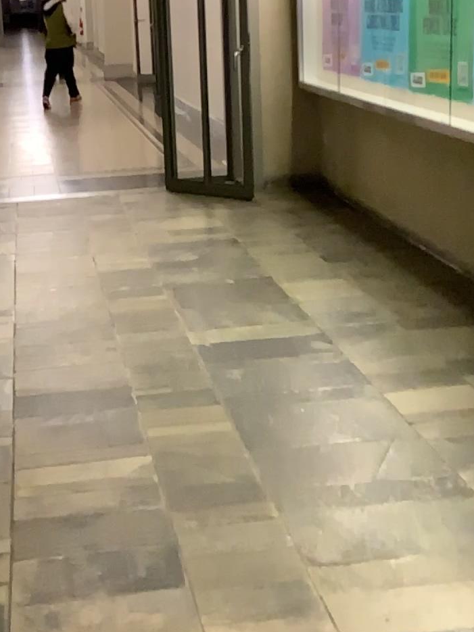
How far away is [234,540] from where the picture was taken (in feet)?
9.72

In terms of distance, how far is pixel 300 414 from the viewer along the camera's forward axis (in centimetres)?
378

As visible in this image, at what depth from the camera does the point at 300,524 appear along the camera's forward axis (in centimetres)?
303

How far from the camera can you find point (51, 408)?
3.88 m

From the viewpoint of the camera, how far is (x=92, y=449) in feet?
11.6

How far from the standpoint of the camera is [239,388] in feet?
13.2
